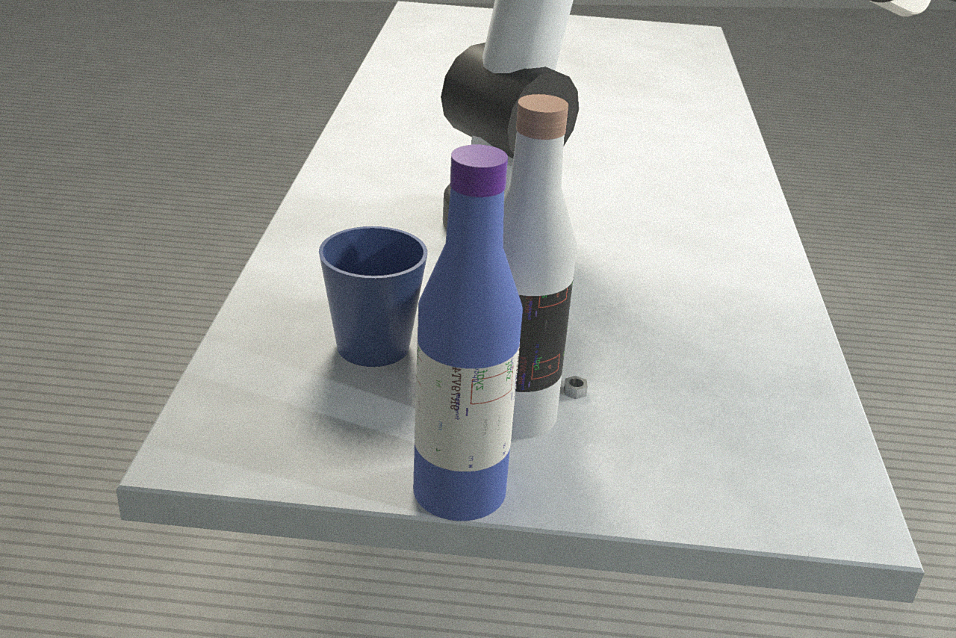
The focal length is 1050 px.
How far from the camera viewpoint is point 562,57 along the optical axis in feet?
4.70

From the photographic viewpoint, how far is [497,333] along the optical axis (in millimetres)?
580

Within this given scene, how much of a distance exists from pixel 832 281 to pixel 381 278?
5.894 ft

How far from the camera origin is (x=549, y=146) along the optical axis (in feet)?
2.05

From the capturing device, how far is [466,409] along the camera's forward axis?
1.977ft

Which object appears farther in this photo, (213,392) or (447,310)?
(213,392)

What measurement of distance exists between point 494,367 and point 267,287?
0.34 meters

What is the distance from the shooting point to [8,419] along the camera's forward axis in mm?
1749

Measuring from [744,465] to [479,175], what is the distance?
30.2cm

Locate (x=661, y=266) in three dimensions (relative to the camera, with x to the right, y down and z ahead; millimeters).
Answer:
(165, -47, 943)

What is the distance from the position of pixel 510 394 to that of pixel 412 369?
18.2 centimetres

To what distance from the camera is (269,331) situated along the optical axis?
81.8cm

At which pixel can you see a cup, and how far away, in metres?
[373, 301], 0.744 metres

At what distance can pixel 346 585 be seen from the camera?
4.850 feet

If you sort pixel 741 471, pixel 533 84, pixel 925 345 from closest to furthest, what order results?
pixel 741 471, pixel 533 84, pixel 925 345

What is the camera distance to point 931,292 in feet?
7.53

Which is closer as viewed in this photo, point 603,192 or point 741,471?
point 741,471

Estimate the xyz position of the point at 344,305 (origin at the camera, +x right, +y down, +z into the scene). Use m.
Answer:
(-0.096, -0.009, 0.753)
